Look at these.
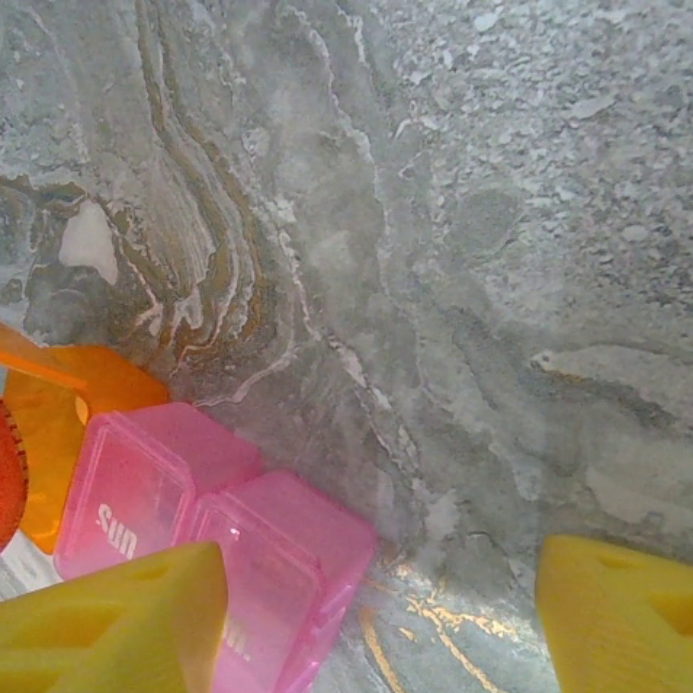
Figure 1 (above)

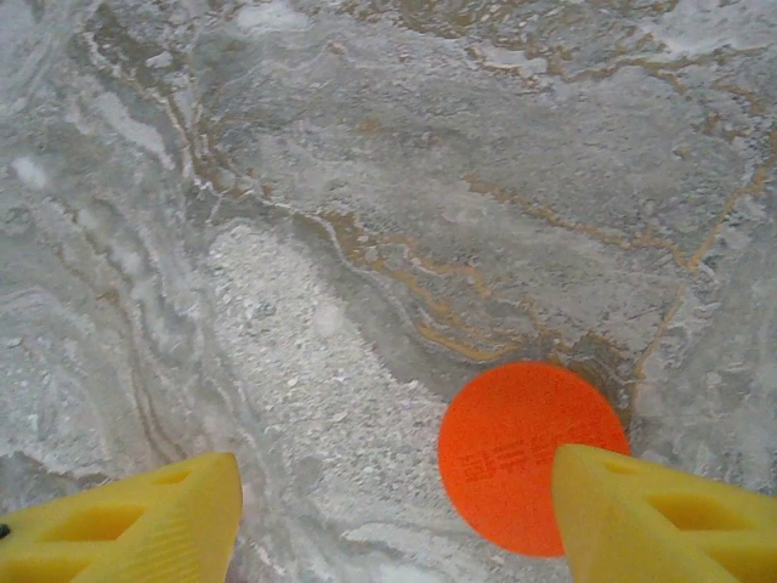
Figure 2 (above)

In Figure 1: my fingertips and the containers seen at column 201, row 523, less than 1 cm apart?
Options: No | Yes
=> No
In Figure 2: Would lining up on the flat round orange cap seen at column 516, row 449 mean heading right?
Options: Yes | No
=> Yes
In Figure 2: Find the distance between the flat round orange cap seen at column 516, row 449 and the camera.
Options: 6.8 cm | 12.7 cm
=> 12.7 cm
